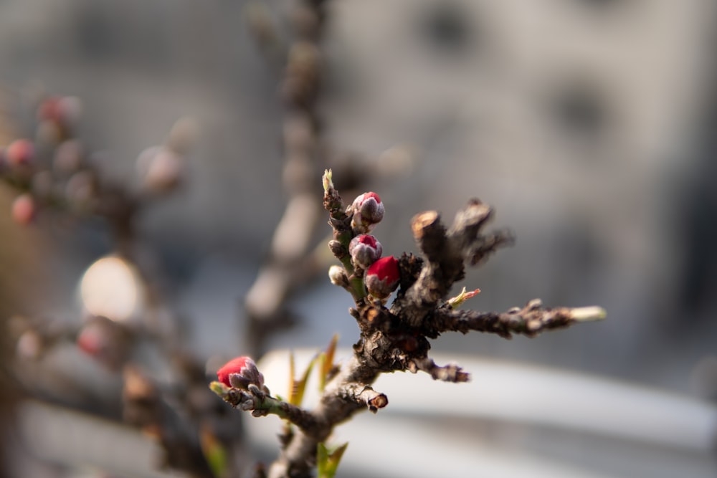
The estimate for the length of the bud cluster at (364,250) is 2 centimeters.
Weighing the reddish bud scale at (240,373) against the small green leaf at (299,383) for camera distance, the nearer is the reddish bud scale.
The bud cluster at (364,250) is at a depth of 16 centimeters.
